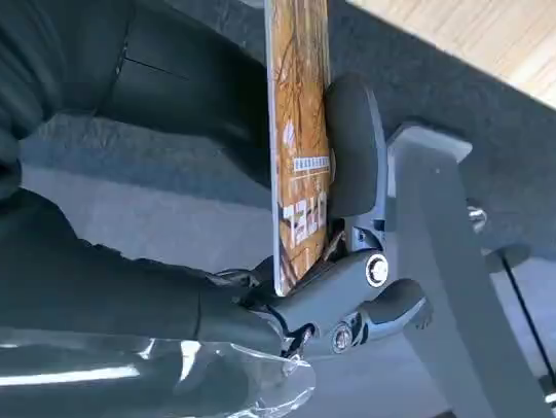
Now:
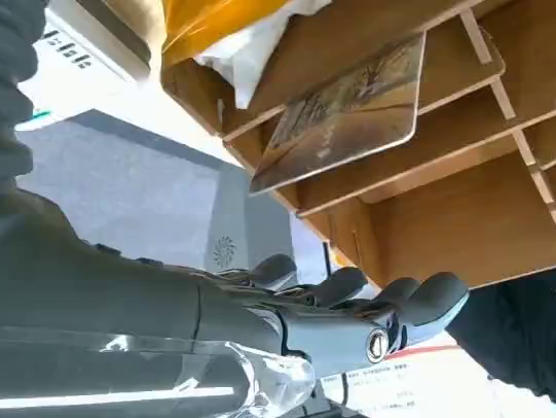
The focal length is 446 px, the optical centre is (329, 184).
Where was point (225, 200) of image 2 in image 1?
[410, 253]
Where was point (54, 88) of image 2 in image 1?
out of view
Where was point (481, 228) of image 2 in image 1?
out of view
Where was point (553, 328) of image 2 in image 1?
out of view
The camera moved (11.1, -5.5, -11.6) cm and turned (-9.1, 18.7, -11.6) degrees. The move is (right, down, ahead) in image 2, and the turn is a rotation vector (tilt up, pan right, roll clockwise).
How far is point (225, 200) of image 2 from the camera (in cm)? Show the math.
Same point in image 1: (410, 253)
Lens distortion: small
With the camera's turn undone = (410, 253) rotated by (9.1, -18.7, 11.6) degrees = (255, 181)
Shift in x = 255 - 225 = 30 px
Pixels from centre = 255 - 329 = -74 px
Depth = (focal length * move right - pixels from centre * move ahead) / shift = (446 * 11.1 - (-74) * (-11.6)) / 30 = (4950.6 - 858.4) / 30 = 4092.2 / 30 = 136.4 cm
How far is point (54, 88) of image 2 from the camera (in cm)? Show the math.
Same point in image 1: out of view, so can't triangulate
Depth ≈ 20.6 cm
